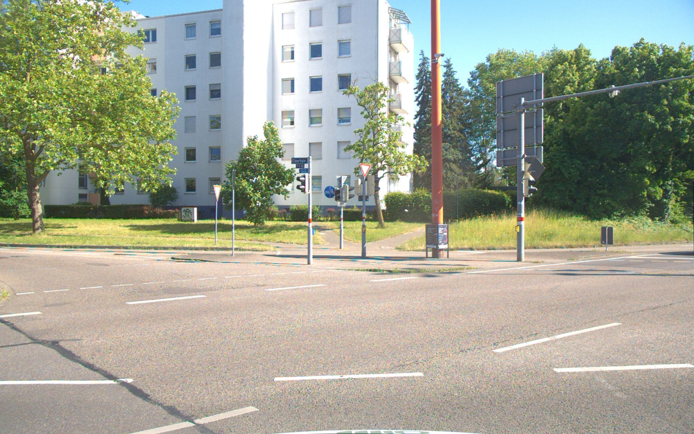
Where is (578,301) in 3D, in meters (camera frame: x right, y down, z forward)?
(4.18, 1.56, 10.82)

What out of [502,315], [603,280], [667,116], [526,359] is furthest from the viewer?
[667,116]

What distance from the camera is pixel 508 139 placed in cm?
2218

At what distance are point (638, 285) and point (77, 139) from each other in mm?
27840

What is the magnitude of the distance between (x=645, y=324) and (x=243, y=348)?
5.70 m

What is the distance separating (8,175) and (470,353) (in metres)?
51.1

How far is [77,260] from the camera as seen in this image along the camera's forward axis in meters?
21.1

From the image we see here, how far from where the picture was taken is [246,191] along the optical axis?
37414mm

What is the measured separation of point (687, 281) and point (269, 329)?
1070 cm

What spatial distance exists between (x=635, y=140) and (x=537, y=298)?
4029 cm

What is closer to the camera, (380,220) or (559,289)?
(559,289)

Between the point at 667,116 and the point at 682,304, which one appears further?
the point at 667,116

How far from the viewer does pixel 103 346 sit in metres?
7.44

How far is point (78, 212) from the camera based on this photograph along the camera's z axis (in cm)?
5285

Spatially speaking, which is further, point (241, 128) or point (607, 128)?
point (241, 128)

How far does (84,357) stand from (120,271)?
1061cm

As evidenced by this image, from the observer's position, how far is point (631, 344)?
7.11 meters

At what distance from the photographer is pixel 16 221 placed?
4861 centimetres

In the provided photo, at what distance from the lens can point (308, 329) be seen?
8.43 m

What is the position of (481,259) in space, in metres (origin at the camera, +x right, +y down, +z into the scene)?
(4.81, 1.63, 21.80)

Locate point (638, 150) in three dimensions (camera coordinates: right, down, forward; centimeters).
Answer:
(1903, -399, 3886)

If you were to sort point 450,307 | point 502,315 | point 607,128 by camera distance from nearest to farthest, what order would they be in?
point 502,315, point 450,307, point 607,128

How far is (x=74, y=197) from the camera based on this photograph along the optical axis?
56875 mm
